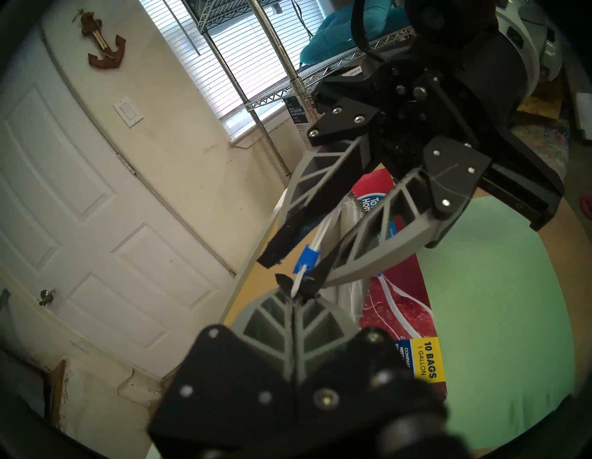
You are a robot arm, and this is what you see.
Does the point at x=219, y=25 appear deeper in the image than the point at x=478, y=262? (Y/N)
=> Y
Does the point at x=299, y=183 appear deeper in the image than the point at x=90, y=332? (Y/N)
=> N
Does the point at x=372, y=295 appear deeper in the image than the point at x=334, y=280? (Y/N)
=> Y
Find the depth of the point at x=294, y=141. Give it in m.
=> Depth: 1.148 m.
What is the distance between the point at x=90, y=332 and the point at x=294, y=141, measured point to point? Give it in m.
=> Somewhere around 1.459 m.
How far from the point at x=478, y=262 is the point at x=299, y=183? Give it in m.
=> 0.217 m or so.
Say how far the point at x=334, y=280 is from the point at x=219, y=25. Give it in m.
=> Straight line: 1.171 m.
